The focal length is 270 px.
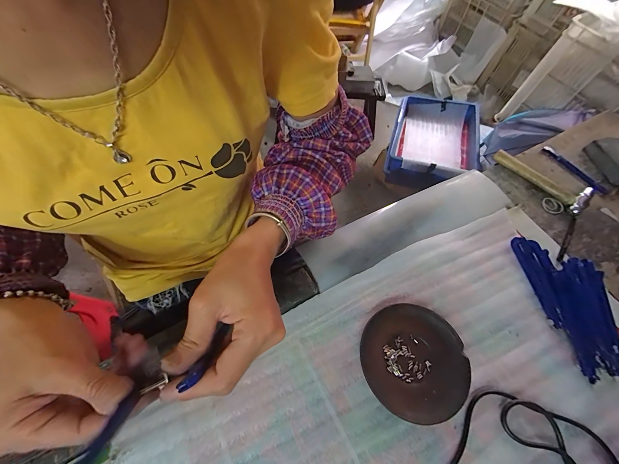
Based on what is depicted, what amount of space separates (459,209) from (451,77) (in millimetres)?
1512

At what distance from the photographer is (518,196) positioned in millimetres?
435

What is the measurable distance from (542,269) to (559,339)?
0.289 ft

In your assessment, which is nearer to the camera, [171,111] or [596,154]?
[171,111]

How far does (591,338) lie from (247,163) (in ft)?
1.436

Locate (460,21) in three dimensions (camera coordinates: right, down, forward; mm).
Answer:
(891, -1241, 1562)

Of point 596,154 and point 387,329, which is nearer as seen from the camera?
point 387,329

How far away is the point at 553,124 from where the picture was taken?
0.756 m

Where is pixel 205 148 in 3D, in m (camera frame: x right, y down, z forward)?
(-0.091, -0.074, 0.233)

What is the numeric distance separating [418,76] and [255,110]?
1699mm

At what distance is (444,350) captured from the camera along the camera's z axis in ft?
0.987

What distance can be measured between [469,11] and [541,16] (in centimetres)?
37.1

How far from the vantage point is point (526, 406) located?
28.3cm

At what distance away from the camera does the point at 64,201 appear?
0.214m

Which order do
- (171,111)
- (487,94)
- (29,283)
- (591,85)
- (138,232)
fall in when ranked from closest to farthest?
(171,111)
(29,283)
(138,232)
(591,85)
(487,94)

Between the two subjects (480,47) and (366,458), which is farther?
(480,47)

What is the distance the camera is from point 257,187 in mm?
292

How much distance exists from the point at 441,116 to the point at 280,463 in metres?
1.208

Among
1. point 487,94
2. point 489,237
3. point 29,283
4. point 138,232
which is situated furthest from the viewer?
point 487,94

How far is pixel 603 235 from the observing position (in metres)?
0.408

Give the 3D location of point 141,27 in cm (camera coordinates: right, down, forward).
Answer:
(-10.0, -12.1, 15.7)

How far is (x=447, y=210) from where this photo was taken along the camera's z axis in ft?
1.331

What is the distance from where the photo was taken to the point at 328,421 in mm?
268
